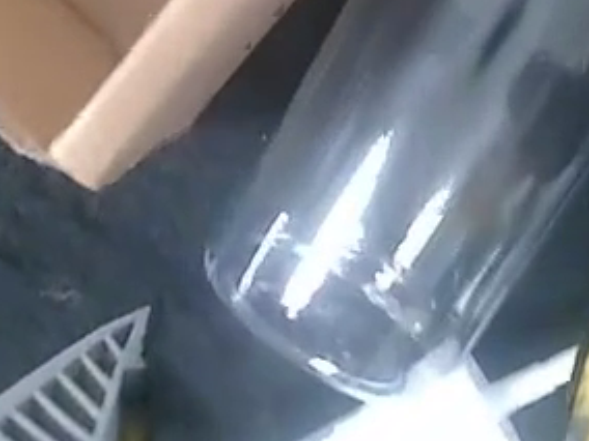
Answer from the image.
[request] In this picture, how far from the camera is the point at (x=69, y=230) in meters? Just the number.
[reply] 0.175
[request] In this picture, how far from the camera is the point at (x=486, y=255) in meters? Just the number.
[reply] 0.136
[request] Range to the point at (x=388, y=160) in meters? Just the number.
[reply] 0.132
[request] Give the depth of the point at (x=337, y=342) relative to the camera. Report lengths in meters. Just the number.
[reply] 0.137
[request] Estimate the camera's range to the point at (x=61, y=241). Report lengths in meters. Just the number.
[reply] 0.176
[request] Estimate the camera's range to the point at (x=444, y=400). Report lengths in meters. Just the number.
[reply] 0.152
